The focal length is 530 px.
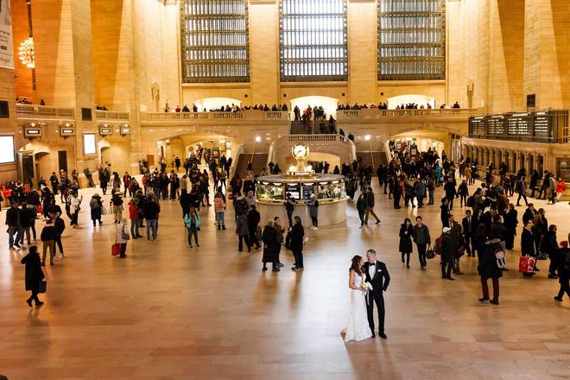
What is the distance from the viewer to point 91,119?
2930cm

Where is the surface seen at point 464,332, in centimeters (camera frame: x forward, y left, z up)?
(726, -250, -198)

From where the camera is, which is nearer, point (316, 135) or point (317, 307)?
point (317, 307)

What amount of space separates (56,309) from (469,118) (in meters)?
29.3

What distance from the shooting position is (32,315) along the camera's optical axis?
28.7ft

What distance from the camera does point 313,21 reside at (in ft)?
141

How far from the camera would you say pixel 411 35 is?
42496mm

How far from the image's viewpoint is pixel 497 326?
7452 millimetres

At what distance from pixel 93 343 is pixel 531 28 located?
1004 inches

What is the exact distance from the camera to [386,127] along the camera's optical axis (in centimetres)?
3393

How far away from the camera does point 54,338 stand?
772 centimetres

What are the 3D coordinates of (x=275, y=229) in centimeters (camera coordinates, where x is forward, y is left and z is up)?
(1095, 17, -80)

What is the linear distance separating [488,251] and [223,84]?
123 ft

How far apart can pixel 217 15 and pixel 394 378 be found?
41041mm

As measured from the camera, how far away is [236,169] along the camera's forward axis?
97.7ft

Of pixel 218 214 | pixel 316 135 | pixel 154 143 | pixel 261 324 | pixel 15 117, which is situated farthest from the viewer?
pixel 154 143

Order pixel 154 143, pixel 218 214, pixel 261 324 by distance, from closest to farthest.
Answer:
pixel 261 324, pixel 218 214, pixel 154 143

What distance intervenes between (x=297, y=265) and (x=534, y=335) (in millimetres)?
4862

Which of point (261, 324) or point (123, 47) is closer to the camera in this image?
point (261, 324)

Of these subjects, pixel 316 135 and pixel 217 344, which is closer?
pixel 217 344

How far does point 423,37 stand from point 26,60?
29078 mm

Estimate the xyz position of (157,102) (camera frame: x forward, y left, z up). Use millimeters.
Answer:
(39758, 9308, 6474)

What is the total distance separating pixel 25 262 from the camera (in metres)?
8.92
